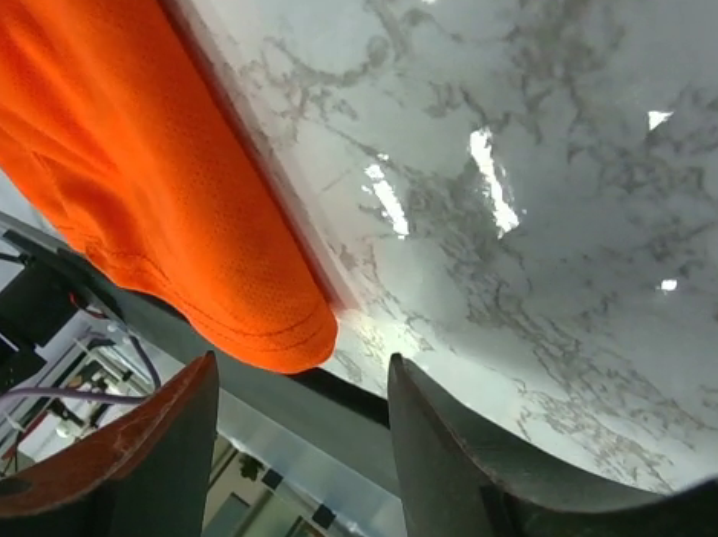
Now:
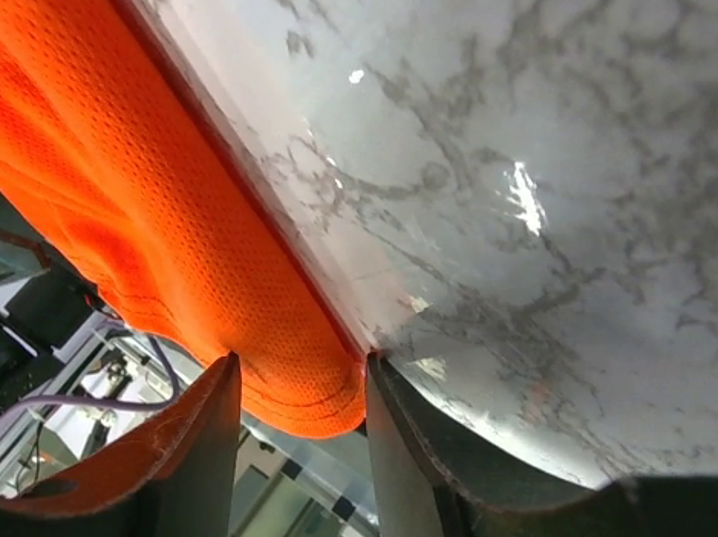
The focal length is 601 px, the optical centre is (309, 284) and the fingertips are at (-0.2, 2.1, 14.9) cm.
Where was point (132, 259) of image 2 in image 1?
[121, 215]
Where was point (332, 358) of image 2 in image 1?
[303, 286]
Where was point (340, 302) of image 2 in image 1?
[310, 225]
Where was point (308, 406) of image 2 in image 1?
[279, 333]
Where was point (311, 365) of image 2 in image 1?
[284, 288]
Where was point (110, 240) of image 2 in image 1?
[101, 197]
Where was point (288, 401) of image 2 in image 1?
[260, 331]
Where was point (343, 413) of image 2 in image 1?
[312, 342]
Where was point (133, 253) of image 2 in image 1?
[122, 208]
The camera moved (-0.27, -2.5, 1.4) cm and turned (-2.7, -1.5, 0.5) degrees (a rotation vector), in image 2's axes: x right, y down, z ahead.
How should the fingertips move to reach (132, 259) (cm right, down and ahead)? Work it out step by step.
Match in image 1: (121, 215)
Lens distortion: small
With the camera's turn undone = (121, 215) rotated by (2.7, 1.5, -0.5) degrees = (136, 188)
Shift in y = 188 − 259 = -71 px
Pixels from centre = 188 − 284 = -96 px
Depth = (focal length × move down − pixels from centre × move ahead) / shift = (601 × (-2.5) − (-96) × 1.4) / (-71) = (-1502.5 − (-134.4)) / (-71) = -1368.1 / (-71) = 19.3 cm
Right of the camera = (x − centre x) × depth / focal length = (132 − 309) × 19.3 / 601 = -5.7 cm
Down from the camera = (y − centre y) × depth / focal length = (259 − 284) × 19.3 / 601 = -0.8 cm
From the fingertips = (right, down, depth) − fingertips = (-5.7, -0.8, 19.3) − (-0.2, 2.1, 14.9) = (-5.5, -2.9, 4.4) cm
Is that point where the fingertips would close? no
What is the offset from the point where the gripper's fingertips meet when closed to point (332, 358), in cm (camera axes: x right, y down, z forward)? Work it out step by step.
Match in image 1: (303, 286)
Lens distortion: small
With the camera's turn undone = (303, 286) rotated by (2.7, 1.5, -0.5) degrees = (319, 258)
Shift in y = 258 − 358 = -100 px
Pixels from centre = 258 − 284 = -26 px
Depth = (focal length × move down − pixels from centre × move ahead) / shift = (601 × (-2.5) − (-26) × 1.4) / (-100) = (-1502.5 − (-36.4)) / (-100) = -1466.1 / (-100) = 14.7 cm
Right of the camera = (x − centre x) × depth / focal length = (332 − 309) × 14.7 / 601 = 0.6 cm
Down from the camera = (y − centre y) × depth / focal length = (358 − 284) × 14.7 / 601 = 1.8 cm
From the fingertips = (right, down, depth) − fingertips = (0.6, 1.8, 14.7) − (-0.2, 2.1, 14.9) = (0.8, -0.3, -0.2) cm
Is that point where the fingertips would close? yes
